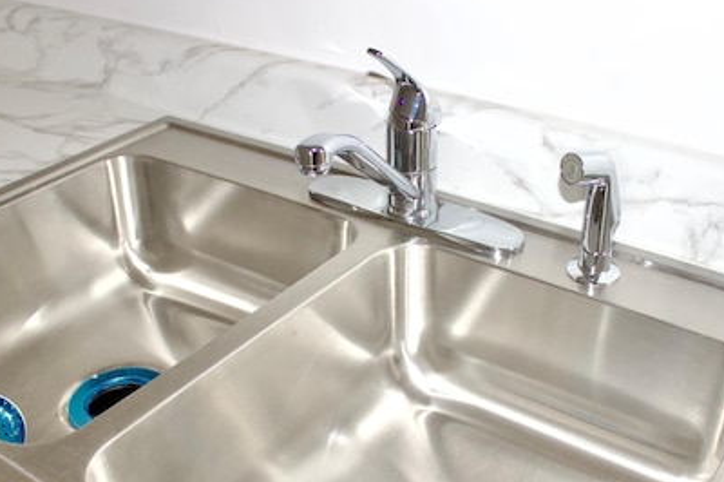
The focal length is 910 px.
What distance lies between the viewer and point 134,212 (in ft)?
3.90

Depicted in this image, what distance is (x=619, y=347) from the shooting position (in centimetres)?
87

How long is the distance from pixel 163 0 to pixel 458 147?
505 millimetres

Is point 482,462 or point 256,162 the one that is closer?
point 482,462

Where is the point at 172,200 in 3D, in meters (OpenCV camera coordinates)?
(-0.24, -0.05, 1.16)

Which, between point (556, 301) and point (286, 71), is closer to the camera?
point (556, 301)

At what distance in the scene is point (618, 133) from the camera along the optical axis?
36.9 inches

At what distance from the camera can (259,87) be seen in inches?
46.2

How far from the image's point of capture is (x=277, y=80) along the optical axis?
1153 mm

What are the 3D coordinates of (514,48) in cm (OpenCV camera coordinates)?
(17, -21, 98)

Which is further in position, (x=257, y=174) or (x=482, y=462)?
(x=257, y=174)

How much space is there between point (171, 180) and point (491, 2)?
0.45 metres

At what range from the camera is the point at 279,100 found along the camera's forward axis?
1161 mm

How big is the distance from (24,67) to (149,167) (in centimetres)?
41

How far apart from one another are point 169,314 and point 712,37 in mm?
690

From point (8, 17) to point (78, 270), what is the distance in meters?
0.52

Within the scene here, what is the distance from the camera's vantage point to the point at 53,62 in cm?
139

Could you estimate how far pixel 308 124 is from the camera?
45.3 inches

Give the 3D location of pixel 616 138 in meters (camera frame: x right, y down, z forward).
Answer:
(0.26, -0.10, 0.92)

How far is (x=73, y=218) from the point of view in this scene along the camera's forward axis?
114 centimetres

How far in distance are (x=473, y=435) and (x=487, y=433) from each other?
0.02 m
